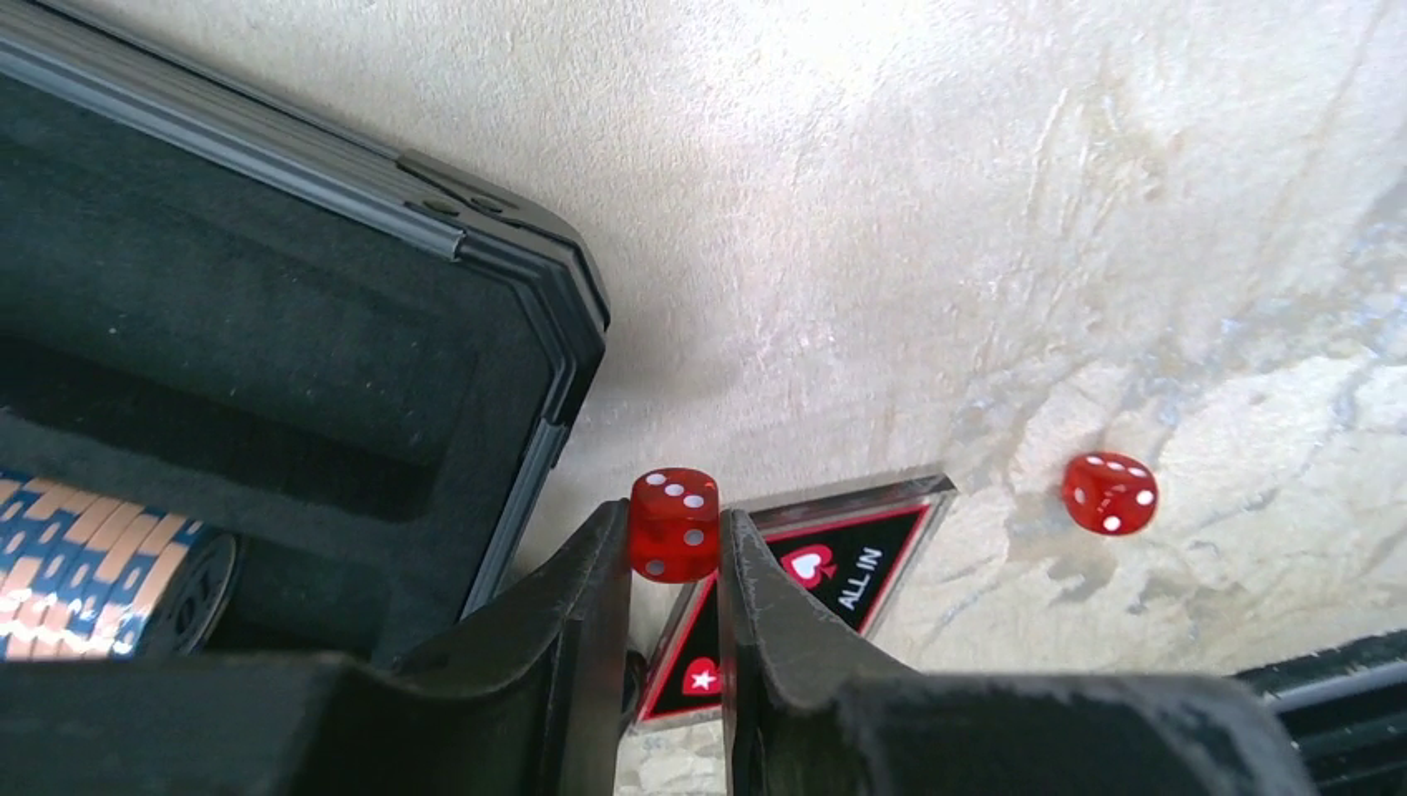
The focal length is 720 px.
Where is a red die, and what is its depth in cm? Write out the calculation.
Position in the image: (674, 518)
Endpoints: (674, 468), (674, 582)
Size in the image = 582 - 468 = 114 px
True size ~ 2.3 cm
Depth = focal length * true size / size in the image = 720 * 2.3 / 114 = 14.5 cm
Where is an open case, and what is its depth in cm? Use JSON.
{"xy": [500, 282], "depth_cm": 11.6}
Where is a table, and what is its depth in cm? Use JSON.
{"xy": [1029, 199], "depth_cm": 17.2}
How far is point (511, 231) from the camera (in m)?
0.121
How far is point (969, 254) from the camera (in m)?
0.176
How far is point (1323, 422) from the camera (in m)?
0.208
